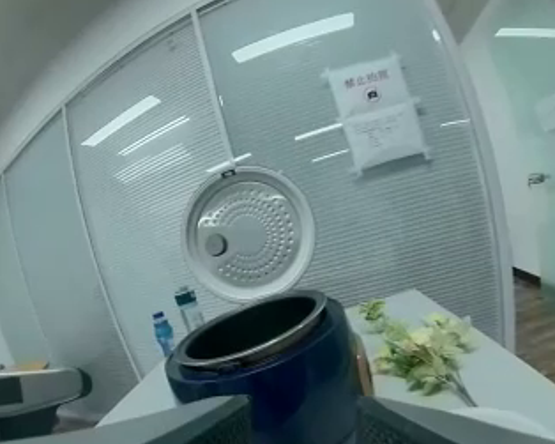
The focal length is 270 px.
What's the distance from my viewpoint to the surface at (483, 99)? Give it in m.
1.99m
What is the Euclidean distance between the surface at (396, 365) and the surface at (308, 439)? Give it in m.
0.28m
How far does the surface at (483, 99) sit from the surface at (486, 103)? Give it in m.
0.06m
